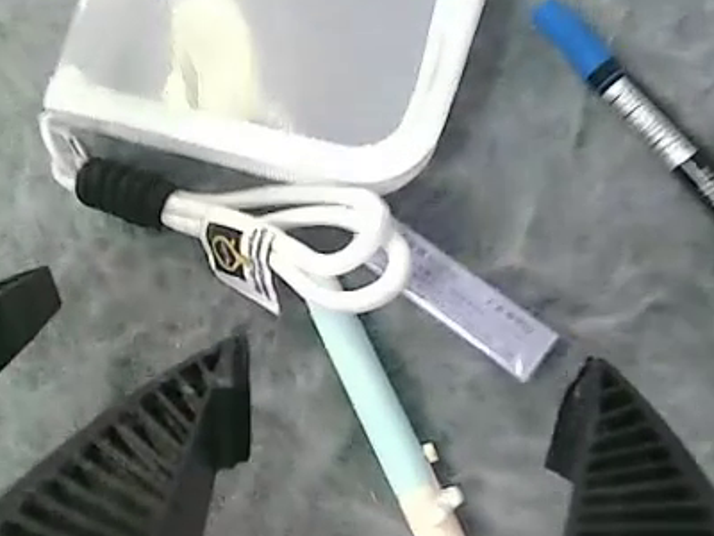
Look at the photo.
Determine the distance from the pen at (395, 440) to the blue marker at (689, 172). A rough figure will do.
About 108 millimeters.
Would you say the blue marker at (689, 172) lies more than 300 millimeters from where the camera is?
Nope
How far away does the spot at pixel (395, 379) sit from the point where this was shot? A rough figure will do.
Around 234 millimeters.
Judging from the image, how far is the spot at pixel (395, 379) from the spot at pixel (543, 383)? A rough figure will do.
About 41 millimeters apart.
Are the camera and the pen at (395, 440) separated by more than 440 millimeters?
Nope
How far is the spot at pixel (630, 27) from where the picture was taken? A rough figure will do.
Roughly 237 millimeters from the viewpoint.
